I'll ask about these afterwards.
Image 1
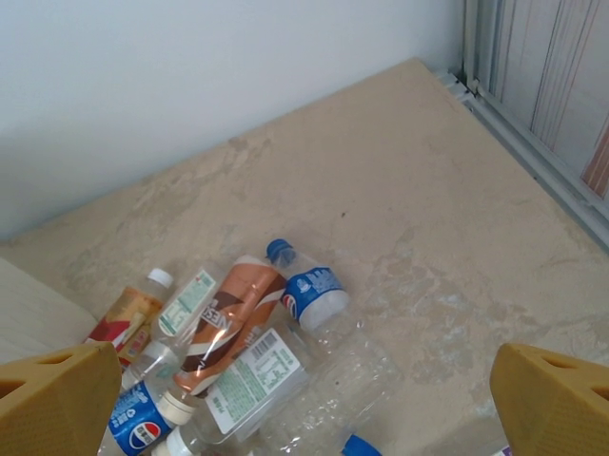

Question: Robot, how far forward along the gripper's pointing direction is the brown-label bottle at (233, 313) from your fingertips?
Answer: 204 mm.

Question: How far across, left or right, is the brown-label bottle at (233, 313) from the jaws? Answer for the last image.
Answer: Left: 67 mm.

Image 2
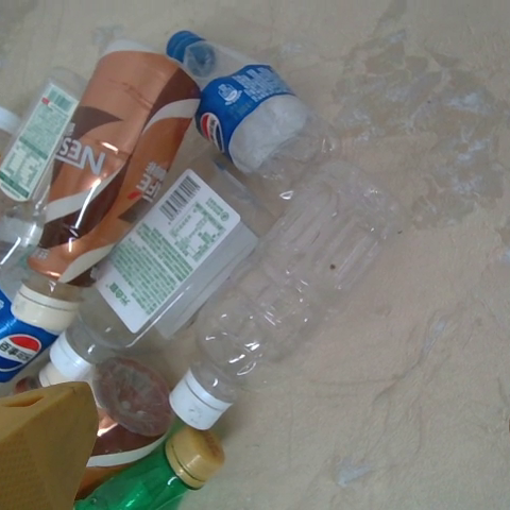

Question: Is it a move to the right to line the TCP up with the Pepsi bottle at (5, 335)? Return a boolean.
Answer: False

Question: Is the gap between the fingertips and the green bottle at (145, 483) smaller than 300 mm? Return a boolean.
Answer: True

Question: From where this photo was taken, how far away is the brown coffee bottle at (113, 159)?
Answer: 219 mm.

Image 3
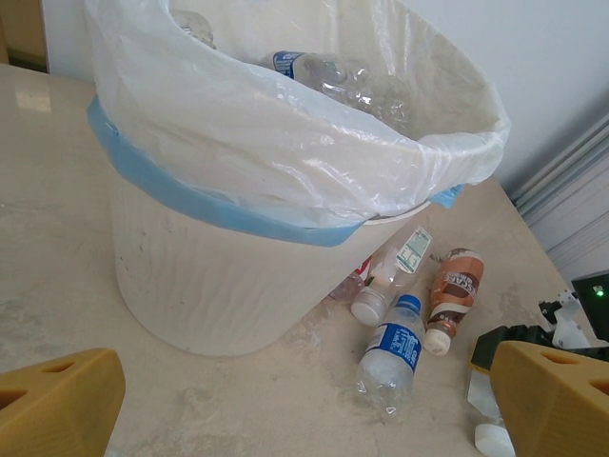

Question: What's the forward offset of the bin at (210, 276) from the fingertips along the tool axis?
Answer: 132 mm.

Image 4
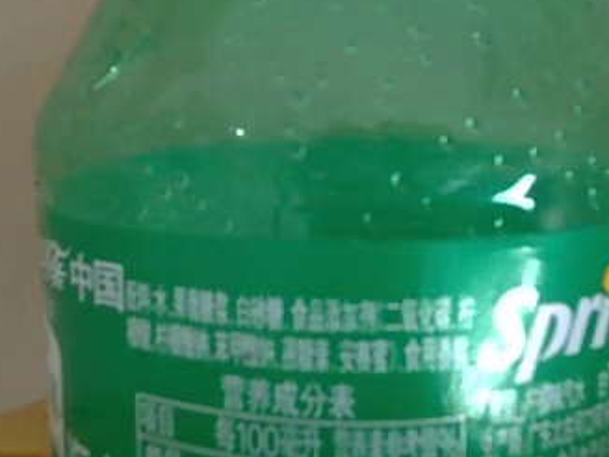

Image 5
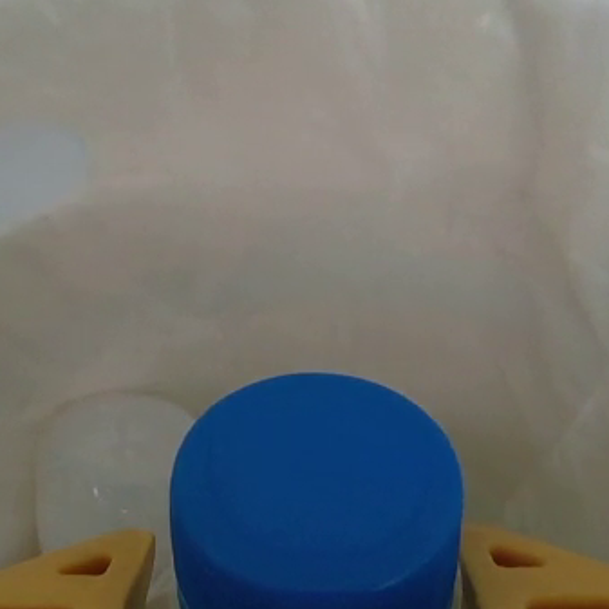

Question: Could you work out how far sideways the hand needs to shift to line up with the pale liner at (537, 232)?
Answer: Right: 55 mm.

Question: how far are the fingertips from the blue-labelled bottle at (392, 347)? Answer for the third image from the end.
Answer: 331 mm.

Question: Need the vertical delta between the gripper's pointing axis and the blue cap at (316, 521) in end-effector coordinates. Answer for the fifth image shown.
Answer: Up: 22 mm.

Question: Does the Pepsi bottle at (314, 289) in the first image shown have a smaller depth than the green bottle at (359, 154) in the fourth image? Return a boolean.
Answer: False

